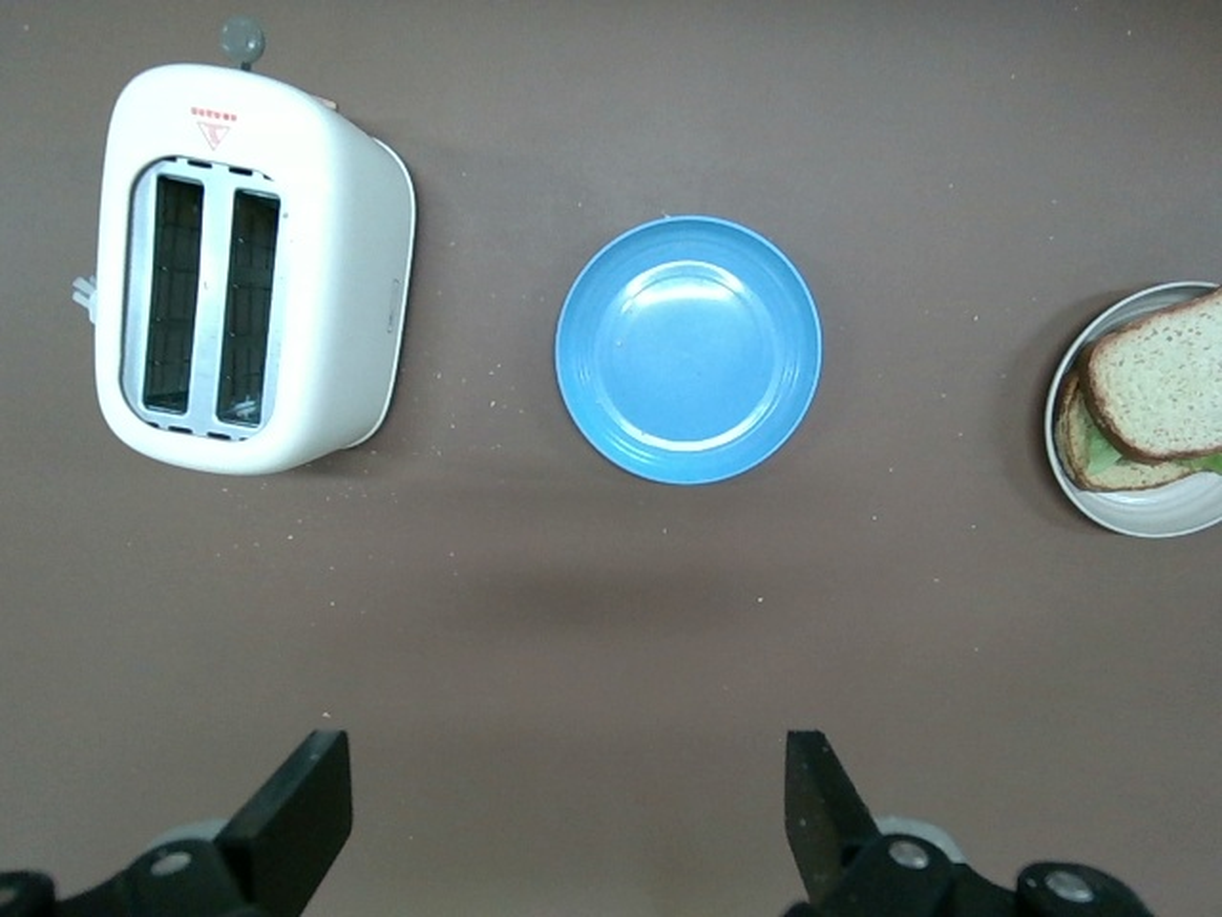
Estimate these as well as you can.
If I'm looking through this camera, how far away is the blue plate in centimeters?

56.7 cm

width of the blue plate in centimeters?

19.6 cm

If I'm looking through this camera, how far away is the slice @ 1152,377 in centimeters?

52.3 cm

